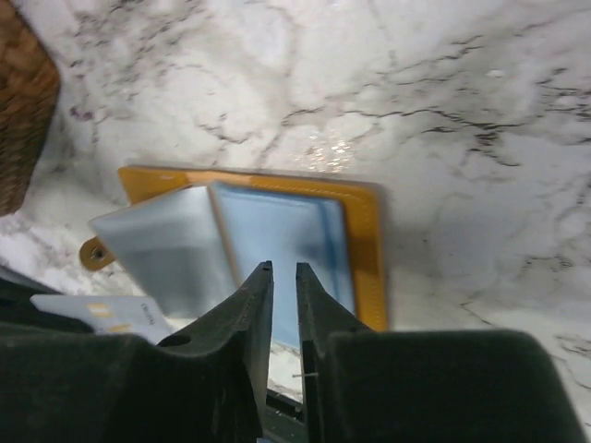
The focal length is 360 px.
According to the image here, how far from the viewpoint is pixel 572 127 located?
0.308 ft

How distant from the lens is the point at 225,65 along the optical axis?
143 mm

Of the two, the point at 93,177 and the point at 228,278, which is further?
the point at 93,177

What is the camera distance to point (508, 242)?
0.387 feet

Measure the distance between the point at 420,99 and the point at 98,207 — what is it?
9.79 inches

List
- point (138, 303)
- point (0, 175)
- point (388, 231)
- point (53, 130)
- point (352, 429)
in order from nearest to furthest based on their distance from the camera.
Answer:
point (352, 429) < point (388, 231) < point (138, 303) < point (53, 130) < point (0, 175)

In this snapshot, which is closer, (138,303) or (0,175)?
(138,303)

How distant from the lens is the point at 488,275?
0.420ft

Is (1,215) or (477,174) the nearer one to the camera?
(477,174)

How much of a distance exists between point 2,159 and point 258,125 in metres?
0.219

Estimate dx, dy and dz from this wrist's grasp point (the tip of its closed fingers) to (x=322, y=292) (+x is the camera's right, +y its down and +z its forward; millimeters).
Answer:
(13, 1, -39)

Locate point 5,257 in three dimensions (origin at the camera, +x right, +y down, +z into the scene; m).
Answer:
(-0.433, 0.049, 0.527)

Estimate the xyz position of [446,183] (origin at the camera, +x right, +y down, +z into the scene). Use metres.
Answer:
(0.049, -0.014, 0.119)

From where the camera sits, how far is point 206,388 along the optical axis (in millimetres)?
50

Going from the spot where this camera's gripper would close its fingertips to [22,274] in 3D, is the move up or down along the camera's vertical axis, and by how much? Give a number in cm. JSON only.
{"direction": "down", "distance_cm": 5.5}

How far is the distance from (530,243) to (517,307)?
0.028 meters

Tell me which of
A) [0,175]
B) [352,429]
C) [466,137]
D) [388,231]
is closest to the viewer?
[352,429]

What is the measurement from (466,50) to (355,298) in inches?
4.08

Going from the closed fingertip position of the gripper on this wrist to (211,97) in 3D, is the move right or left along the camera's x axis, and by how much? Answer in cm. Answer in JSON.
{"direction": "left", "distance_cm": 3.2}

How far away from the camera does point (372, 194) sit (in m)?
0.133

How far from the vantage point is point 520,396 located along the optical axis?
30 mm

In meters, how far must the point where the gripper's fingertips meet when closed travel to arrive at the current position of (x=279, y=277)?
0.030

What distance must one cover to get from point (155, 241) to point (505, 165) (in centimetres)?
16.3

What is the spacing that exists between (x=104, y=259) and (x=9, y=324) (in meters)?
0.080

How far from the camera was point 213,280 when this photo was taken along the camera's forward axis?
0.212 m

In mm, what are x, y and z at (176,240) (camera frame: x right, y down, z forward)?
(-65, 9, 194)

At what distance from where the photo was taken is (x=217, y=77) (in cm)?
14.9
